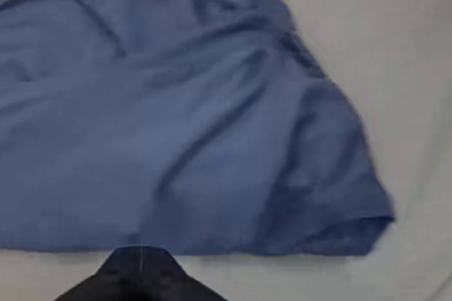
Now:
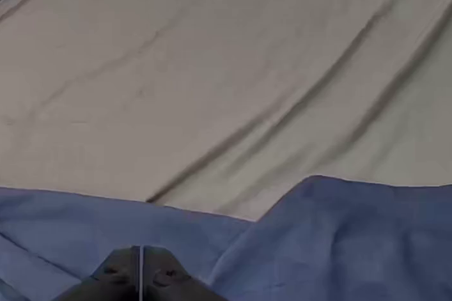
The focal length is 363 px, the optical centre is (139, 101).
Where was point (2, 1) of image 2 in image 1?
out of view
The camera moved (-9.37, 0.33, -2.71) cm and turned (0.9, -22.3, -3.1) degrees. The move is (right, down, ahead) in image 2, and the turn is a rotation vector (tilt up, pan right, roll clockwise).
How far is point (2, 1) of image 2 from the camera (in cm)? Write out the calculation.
Same point in image 1: out of view, so can't triangulate
Depth ≈ 139.6 cm
